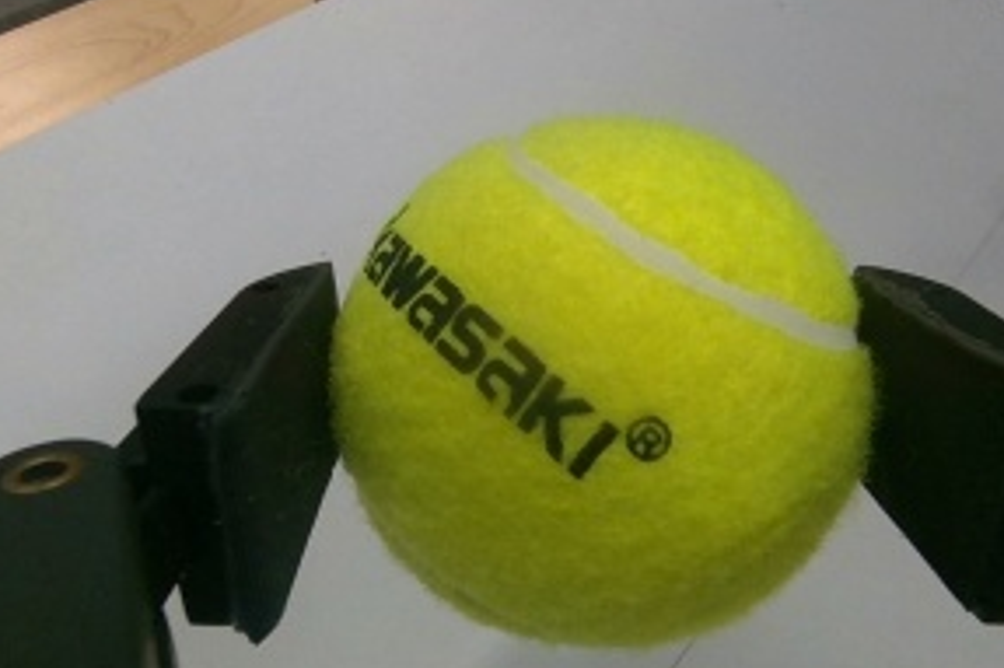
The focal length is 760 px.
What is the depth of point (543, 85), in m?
0.34
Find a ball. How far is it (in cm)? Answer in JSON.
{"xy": [603, 375], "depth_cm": 8.2}
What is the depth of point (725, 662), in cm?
20.7
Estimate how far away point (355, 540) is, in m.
0.21
